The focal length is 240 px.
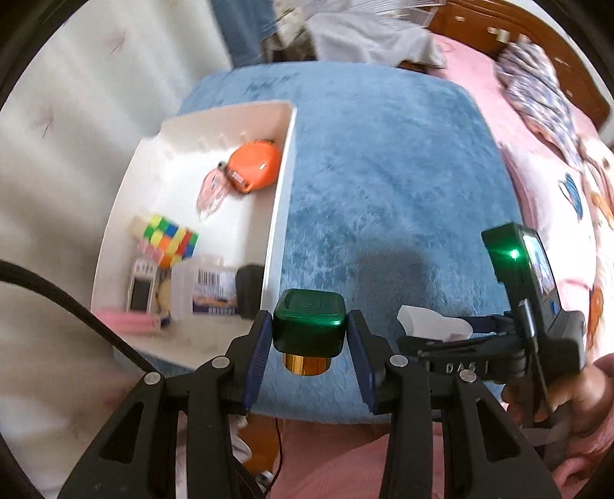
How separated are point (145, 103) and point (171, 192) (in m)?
0.23

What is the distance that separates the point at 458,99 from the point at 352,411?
598 mm

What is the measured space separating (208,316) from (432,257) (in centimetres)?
26.6

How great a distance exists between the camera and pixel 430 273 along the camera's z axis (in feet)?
0.87

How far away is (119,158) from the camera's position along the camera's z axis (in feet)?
0.95

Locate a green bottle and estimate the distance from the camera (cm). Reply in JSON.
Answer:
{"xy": [307, 321], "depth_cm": 11.3}

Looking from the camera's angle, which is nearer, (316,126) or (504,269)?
(504,269)

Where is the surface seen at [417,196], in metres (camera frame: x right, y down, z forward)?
(0.152, -0.083, 0.293)

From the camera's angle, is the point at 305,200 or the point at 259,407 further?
the point at 305,200

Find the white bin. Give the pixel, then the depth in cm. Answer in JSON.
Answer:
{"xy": [282, 200], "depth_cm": 23.3}

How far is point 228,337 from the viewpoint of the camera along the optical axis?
263 mm

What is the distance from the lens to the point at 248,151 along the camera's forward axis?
0.28 metres

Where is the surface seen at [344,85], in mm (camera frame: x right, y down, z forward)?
(73, -334, 367)

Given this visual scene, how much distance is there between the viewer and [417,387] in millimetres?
62

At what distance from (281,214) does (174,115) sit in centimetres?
42.2

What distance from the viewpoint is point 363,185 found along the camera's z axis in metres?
0.30

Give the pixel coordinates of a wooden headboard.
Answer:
(510, 34)

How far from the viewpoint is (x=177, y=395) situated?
63 mm

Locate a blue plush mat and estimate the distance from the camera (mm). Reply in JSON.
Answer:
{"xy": [383, 184], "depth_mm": 301}

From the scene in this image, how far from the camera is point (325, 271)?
0.907ft
